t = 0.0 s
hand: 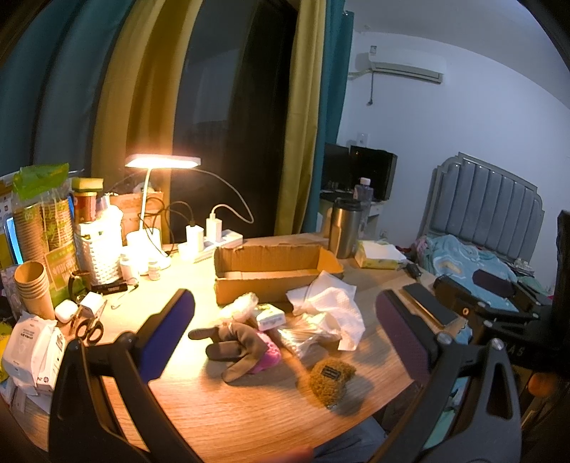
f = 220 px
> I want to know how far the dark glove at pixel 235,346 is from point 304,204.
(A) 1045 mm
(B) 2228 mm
(A) 1045 mm
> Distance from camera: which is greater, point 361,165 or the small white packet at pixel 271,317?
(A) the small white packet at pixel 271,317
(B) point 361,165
(B) point 361,165
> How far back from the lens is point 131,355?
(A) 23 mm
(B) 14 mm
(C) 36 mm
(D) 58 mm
(D) 58 mm
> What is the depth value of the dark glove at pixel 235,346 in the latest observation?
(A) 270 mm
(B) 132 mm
(A) 270 mm
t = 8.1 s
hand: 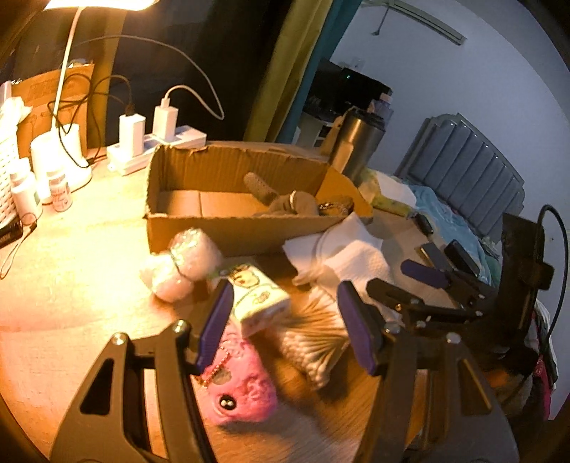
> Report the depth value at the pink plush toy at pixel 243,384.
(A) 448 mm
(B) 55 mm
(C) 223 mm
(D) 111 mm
(D) 111 mm
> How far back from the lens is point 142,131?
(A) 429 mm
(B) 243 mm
(B) 243 mm
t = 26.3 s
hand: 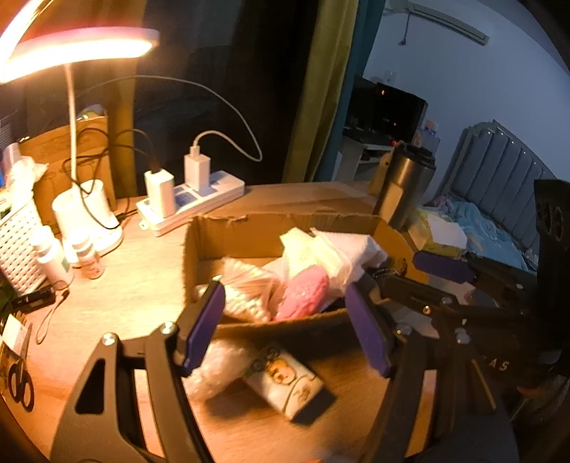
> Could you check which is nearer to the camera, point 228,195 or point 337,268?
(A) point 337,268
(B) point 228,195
(A) point 337,268
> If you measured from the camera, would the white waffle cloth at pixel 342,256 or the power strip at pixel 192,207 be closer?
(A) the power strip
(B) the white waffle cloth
(B) the white waffle cloth
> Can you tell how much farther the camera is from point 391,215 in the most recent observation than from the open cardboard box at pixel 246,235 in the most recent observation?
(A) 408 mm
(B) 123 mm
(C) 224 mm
(B) 123 mm
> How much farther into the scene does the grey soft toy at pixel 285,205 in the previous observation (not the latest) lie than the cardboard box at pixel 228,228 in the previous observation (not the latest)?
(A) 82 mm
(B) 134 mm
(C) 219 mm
(A) 82 mm
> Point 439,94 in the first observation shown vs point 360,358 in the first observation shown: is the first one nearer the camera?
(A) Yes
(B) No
(B) No
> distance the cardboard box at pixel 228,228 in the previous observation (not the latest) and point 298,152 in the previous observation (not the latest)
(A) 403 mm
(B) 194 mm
(A) 403 mm
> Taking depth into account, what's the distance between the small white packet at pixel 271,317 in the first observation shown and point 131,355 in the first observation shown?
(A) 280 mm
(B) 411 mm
(A) 280 mm
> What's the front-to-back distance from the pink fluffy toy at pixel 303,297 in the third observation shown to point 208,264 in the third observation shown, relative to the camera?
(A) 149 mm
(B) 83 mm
(B) 83 mm
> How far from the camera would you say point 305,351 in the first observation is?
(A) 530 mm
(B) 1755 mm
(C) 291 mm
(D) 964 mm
(C) 291 mm
